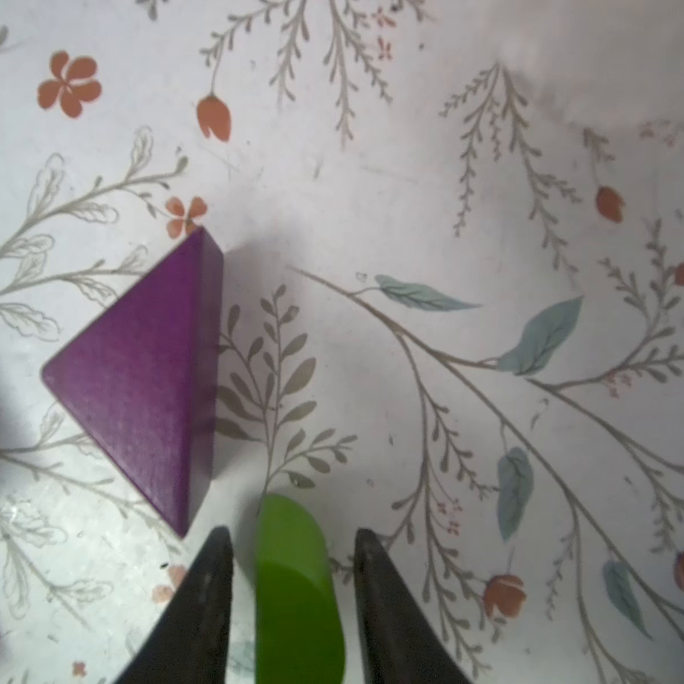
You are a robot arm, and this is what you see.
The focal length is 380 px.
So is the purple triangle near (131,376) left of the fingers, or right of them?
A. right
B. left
B

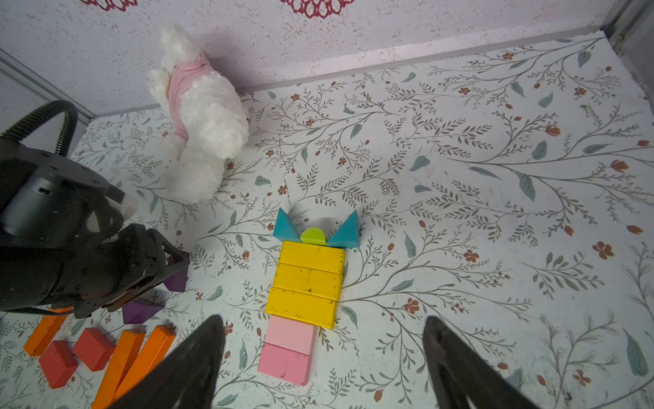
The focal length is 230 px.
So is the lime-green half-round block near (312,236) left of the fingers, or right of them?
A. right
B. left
B

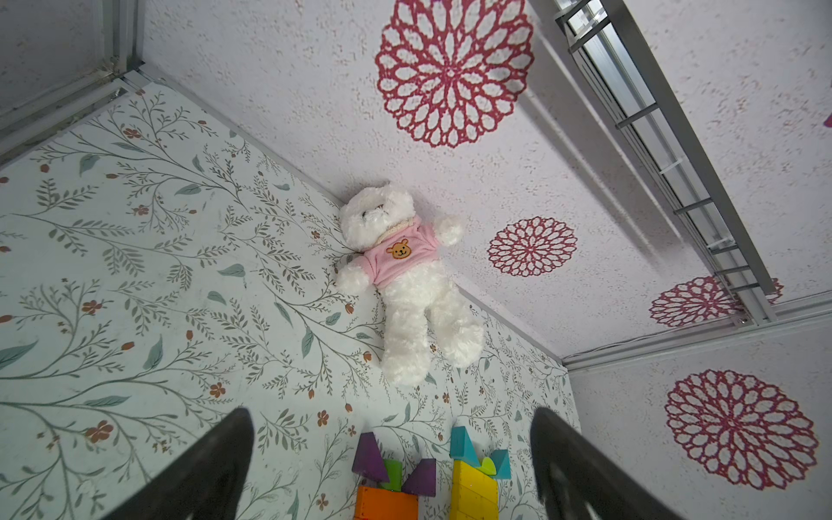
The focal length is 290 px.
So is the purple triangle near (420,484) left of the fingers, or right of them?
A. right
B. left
A

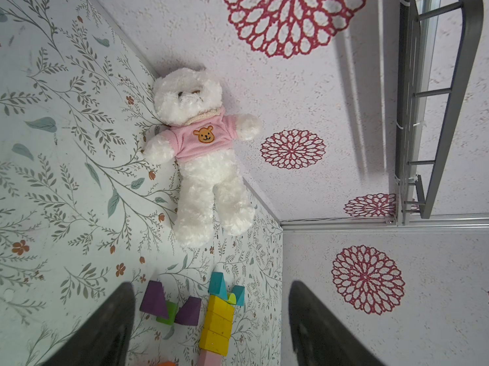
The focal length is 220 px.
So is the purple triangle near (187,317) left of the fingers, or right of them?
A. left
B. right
A

